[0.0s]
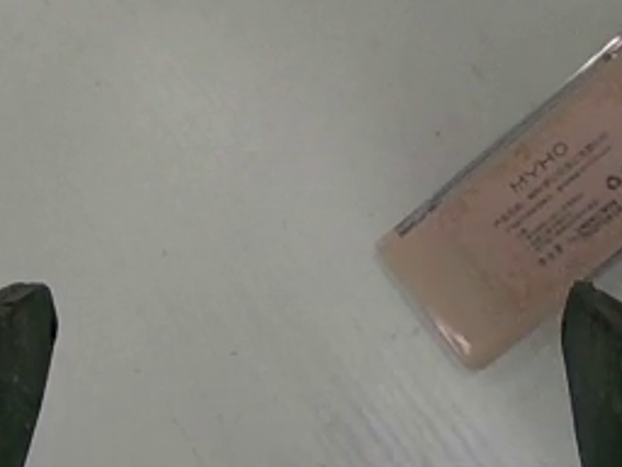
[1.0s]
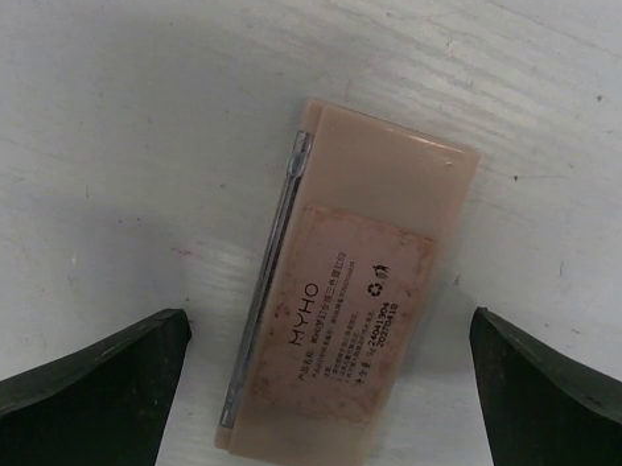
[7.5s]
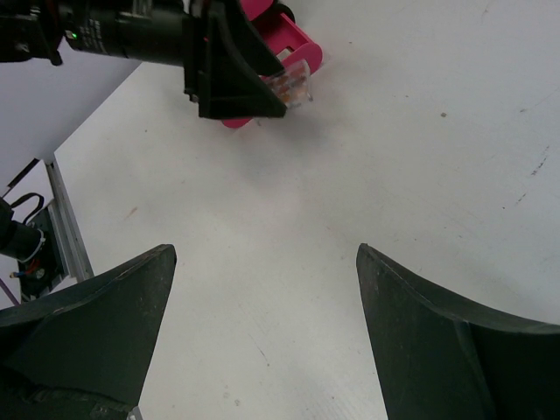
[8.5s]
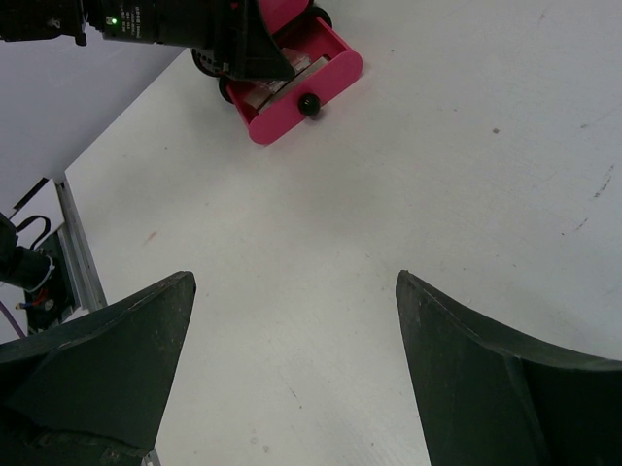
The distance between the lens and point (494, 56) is 42.7 centimetres.
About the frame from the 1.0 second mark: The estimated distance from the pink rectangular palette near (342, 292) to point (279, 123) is 4.7 centimetres.
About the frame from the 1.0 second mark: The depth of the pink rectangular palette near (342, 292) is 13.7 centimetres.
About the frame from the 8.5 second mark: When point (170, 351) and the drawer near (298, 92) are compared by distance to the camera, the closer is point (170, 351).
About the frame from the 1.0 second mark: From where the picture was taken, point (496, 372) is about 12.4 centimetres away.
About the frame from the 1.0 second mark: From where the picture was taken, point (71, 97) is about 13.7 centimetres away.
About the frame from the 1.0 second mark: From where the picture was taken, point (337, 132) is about 12.8 centimetres away.
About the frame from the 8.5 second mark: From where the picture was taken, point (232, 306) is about 43.6 centimetres away.
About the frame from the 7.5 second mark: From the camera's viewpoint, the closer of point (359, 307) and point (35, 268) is point (359, 307).
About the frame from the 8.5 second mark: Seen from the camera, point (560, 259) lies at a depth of 30.3 centimetres.
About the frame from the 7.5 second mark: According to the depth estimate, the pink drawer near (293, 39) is 54.5 centimetres from the camera.
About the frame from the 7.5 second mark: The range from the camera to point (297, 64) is 47.4 centimetres.
